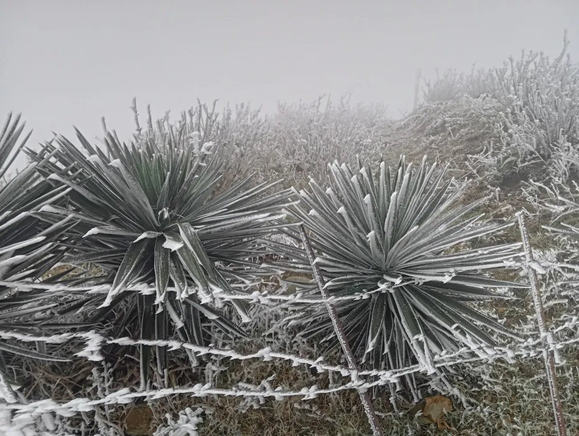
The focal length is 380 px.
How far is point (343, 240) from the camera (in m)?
1.691
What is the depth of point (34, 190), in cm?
146.7
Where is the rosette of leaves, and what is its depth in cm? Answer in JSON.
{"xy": [160, 231], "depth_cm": 156.2}
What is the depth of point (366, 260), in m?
1.658
